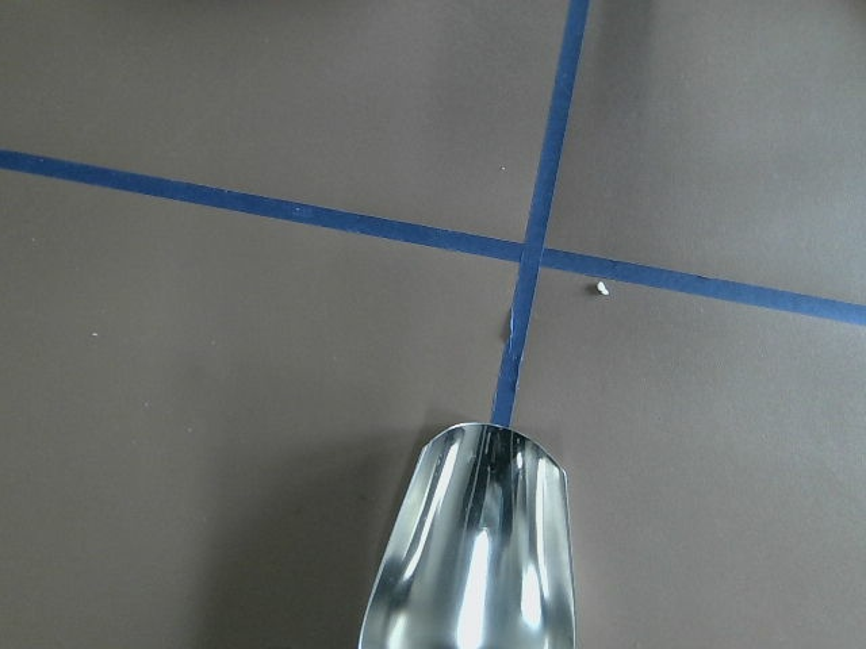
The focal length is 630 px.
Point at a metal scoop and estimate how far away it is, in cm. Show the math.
Pixel: (476, 564)
Edge pixels: (391, 536), (568, 536)
Size in pixels = 568 - 391 = 177 px
Real size: about 8.6 cm
Depth = focal length * real size / size in pixels = 630 * 8.6 / 177 = 30.6 cm
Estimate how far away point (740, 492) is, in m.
0.32
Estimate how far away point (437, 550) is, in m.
0.29
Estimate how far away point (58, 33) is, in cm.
32.7
